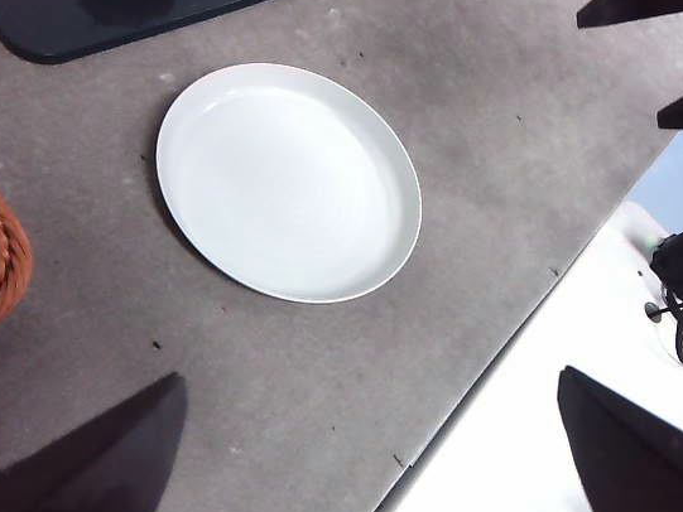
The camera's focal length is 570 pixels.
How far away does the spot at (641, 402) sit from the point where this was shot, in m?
0.458 meters
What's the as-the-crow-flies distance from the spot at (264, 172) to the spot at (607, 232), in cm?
33.3 centimeters
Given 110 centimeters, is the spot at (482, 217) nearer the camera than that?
Yes
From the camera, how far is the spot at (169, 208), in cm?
35.1 centimeters
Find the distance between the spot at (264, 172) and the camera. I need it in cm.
40.2 centimeters
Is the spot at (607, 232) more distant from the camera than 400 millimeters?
Yes
